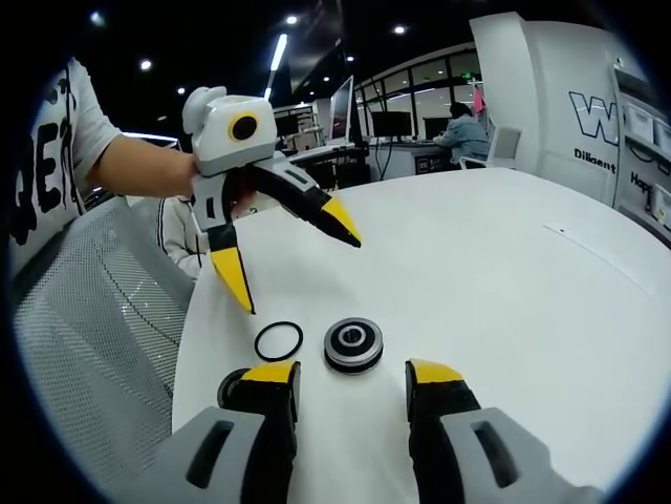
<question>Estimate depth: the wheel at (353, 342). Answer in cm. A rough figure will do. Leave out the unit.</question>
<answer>15</answer>
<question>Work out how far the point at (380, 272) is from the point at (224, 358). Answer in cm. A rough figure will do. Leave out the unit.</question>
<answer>18</answer>
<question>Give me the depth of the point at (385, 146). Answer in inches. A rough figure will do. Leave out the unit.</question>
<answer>80</answer>
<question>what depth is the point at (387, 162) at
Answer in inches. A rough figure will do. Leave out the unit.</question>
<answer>78</answer>
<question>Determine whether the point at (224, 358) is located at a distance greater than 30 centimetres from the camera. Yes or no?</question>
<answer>No.</answer>
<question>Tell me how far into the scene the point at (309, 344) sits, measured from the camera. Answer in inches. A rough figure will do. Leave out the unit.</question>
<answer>7</answer>
